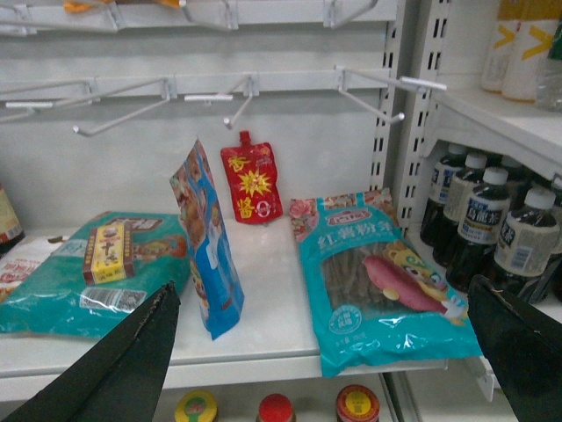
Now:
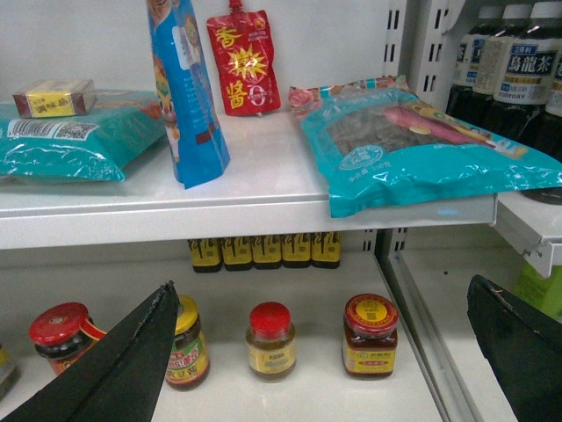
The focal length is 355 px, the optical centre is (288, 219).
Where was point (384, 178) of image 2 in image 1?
[360, 348]
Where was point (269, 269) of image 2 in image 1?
hidden
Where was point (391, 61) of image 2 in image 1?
[377, 175]
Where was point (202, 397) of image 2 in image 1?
out of view
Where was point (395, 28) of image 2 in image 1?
[380, 151]
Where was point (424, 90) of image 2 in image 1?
[406, 197]
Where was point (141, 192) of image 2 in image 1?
[179, 343]
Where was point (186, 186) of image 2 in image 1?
[213, 337]
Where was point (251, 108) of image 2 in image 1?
[258, 219]
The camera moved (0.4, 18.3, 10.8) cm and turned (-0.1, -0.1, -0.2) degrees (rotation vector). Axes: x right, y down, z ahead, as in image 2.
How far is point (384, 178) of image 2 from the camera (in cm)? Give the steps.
Same point in image 1: (360, 348)
Lens distortion: small
Corrected for the turn = (360, 348) rotated by (0.1, 0.1, 0.2) degrees = (360, 348)
Parallax in y = 348 - 178 = 170 px
Pixels from centre = 348 - 219 = 129 px
Depth = (focal length * move down - pixels from centre * move ahead) / parallax = (355 * 18.3 - 129 * 10.8) / 170 = (6496.5 - 1393.2) / 170 = 5103.3 / 170 = 30.0 cm
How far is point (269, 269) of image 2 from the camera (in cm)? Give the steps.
Same point in image 1: hidden, so can't triangulate
Estimated depth ≈ 73.1 cm
